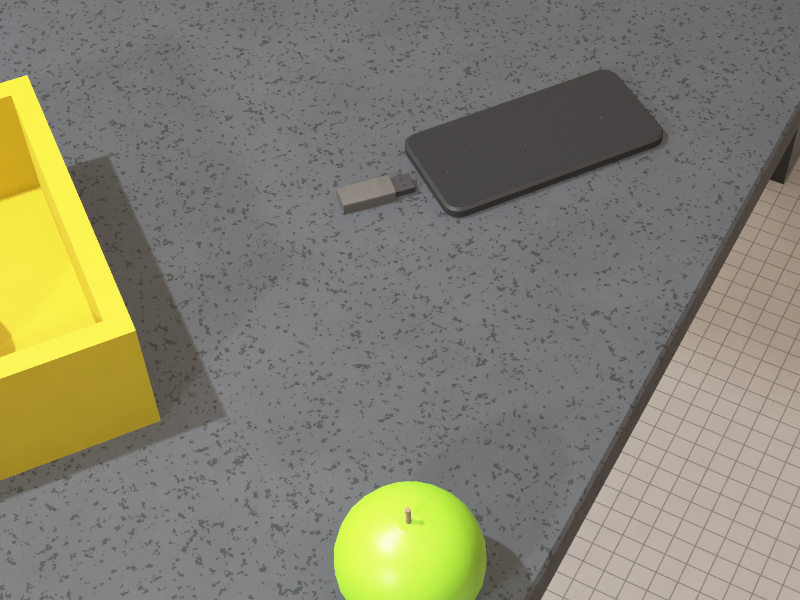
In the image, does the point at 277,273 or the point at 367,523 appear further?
the point at 277,273

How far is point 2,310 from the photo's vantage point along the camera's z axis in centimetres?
77.6

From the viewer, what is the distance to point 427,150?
83.8 cm

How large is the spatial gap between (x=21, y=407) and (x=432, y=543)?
212 millimetres

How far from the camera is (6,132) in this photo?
2.614 ft

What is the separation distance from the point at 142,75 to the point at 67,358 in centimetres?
28.8

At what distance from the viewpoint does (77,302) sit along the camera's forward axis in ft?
2.554

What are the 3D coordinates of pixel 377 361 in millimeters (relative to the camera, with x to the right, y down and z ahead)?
(-12, 32, 751)

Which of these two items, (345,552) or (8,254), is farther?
(8,254)

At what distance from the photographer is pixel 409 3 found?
3.075ft

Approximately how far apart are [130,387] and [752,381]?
49.50 inches

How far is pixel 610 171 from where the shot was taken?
83.4 centimetres

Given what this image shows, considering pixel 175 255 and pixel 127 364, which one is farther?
pixel 175 255

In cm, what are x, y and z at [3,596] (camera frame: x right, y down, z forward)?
(-18.7, 14.0, 66.9)

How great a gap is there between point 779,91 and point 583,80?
121 millimetres

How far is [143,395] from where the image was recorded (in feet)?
2.329

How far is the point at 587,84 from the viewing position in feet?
2.855

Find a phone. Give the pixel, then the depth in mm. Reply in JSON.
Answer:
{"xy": [532, 142], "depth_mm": 840}
